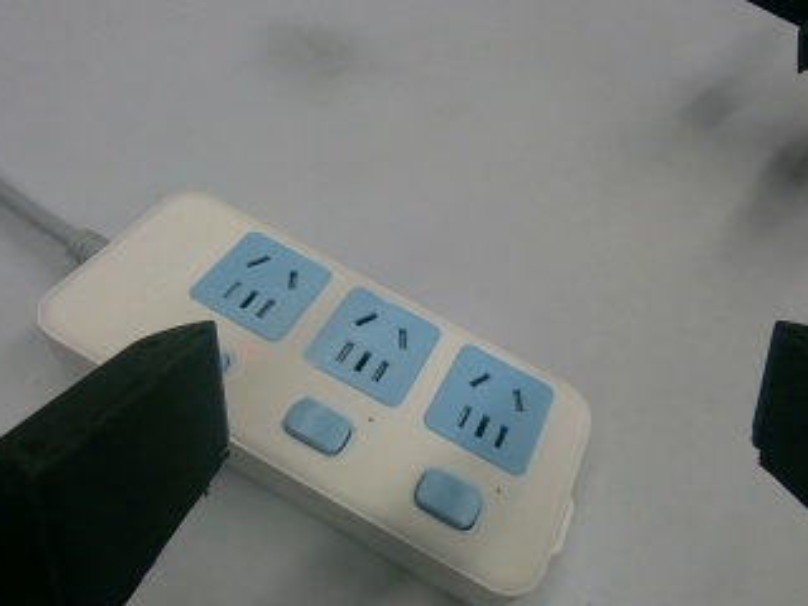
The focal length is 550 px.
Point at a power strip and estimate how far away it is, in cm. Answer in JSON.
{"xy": [417, 438], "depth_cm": 16.1}
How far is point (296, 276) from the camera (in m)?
0.186
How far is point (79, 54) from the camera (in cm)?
26.9
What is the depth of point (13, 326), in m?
0.185
